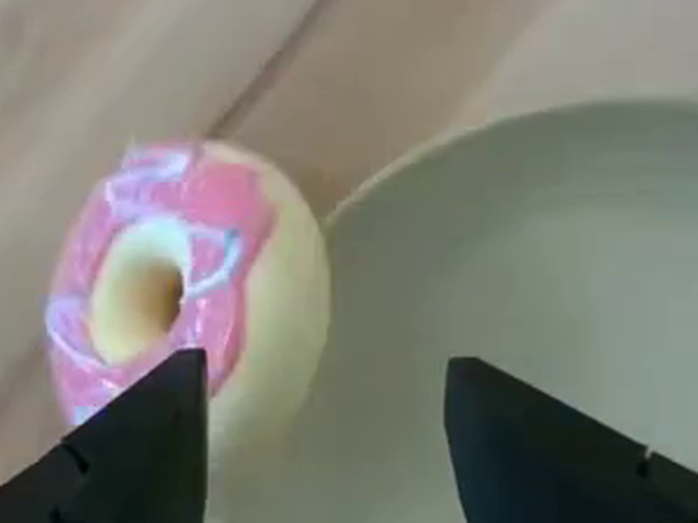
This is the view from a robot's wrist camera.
From this vantage point, how far off is the cream plate at x=636, y=295?
Answer: 20.2 cm
From this vantage point, how far off is the point at x=3, y=517?
Answer: 5.8 cm
From this vantage point, how far off is the point at x=208, y=24?
Answer: 21.0 cm
